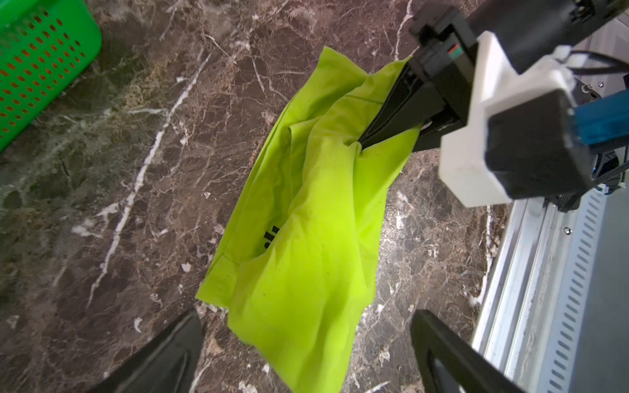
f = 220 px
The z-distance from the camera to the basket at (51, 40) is 18.8 cm.
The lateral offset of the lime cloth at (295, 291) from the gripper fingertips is 0.7 cm to the left.
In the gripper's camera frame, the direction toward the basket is up.
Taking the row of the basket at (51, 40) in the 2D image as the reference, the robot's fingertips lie below it.
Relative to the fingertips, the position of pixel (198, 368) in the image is lower.
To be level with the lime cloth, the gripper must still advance 2.5 cm.
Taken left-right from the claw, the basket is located 22.1 cm to the left.
